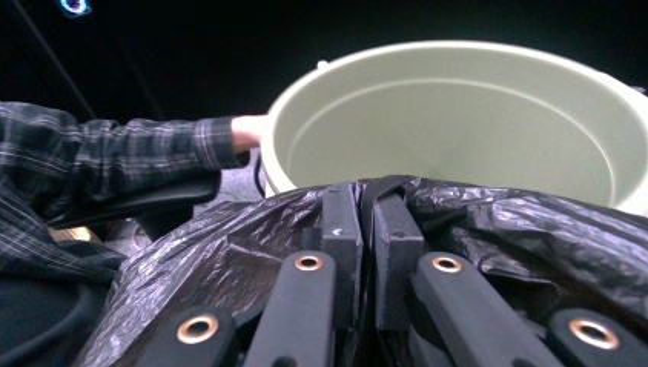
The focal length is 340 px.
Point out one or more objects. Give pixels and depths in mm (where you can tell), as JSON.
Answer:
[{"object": "bin", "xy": [459, 131], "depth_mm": 293}, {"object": "black bag", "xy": [229, 254]}, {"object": "plaid sleeve", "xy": [114, 154], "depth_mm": 451}]

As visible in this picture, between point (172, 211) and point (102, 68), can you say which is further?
point (102, 68)

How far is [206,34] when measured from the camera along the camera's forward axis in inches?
44.00

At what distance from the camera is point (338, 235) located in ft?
0.256

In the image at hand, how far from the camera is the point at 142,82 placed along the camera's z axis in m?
1.226

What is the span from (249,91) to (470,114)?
110.1 centimetres

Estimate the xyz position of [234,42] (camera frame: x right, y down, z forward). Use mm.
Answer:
(-307, -483, 1138)

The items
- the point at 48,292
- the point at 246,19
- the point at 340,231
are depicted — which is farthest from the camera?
the point at 246,19

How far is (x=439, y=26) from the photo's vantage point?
1111 millimetres

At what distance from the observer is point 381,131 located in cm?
29.8

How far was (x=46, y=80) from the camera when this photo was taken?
100.9 cm

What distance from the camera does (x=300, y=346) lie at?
50mm

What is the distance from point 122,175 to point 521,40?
1.284 meters

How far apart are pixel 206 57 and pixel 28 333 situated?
1.061 m

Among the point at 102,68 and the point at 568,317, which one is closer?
the point at 568,317

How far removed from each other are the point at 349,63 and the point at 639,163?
190mm

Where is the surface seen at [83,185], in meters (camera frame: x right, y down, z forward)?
(-0.328, 0.002, 0.452)

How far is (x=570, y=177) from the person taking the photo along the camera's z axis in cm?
22.6
